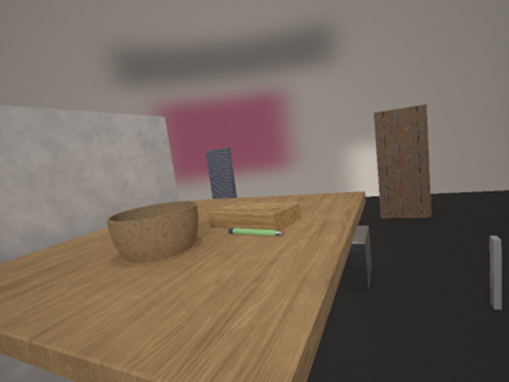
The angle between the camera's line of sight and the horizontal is 8 deg.
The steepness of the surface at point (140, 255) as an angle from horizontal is 68 deg.
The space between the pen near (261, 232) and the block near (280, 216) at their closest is 1.2 cm.
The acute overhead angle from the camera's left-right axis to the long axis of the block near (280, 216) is 37 deg.
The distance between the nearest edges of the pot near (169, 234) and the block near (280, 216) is 6.0 cm.
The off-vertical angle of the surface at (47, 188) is 0 deg.
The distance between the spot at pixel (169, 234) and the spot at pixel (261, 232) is 15.7 cm.
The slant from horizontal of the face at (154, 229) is 87 deg.
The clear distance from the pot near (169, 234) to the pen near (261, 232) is 5.8 cm.
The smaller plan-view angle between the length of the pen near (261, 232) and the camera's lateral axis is 32 deg.
